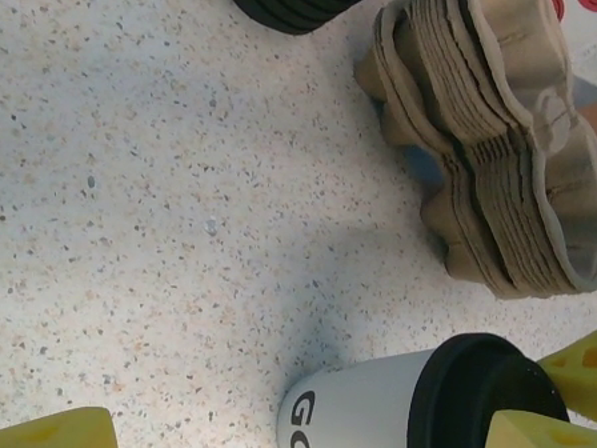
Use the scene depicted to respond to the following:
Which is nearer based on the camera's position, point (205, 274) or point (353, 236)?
point (205, 274)

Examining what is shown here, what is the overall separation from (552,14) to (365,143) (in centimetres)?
14.2

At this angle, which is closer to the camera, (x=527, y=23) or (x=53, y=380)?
(x=53, y=380)

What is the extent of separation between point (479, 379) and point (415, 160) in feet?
0.751

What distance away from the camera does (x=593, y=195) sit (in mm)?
353

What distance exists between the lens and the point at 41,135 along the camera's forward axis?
231 millimetres

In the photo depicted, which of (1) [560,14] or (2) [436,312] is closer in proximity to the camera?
(2) [436,312]

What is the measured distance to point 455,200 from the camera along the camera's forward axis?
12.97 inches

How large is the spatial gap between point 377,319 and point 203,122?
161 millimetres

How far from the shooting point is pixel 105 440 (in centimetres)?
8.8

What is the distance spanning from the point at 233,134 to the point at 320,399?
0.151 metres

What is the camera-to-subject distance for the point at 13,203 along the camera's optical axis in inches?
8.55

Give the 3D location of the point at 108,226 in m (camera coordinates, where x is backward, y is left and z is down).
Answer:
(-0.239, 0.088, 0.001)

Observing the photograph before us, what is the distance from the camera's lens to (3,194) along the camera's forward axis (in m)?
0.216

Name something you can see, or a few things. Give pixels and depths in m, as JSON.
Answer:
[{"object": "takeout coffee", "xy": [363, 443], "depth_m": 0.206}]

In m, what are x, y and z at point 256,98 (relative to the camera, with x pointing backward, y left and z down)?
(-0.311, 0.025, -0.075)

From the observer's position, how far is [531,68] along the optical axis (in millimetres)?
346

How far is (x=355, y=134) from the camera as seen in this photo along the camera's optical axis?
1.168 ft
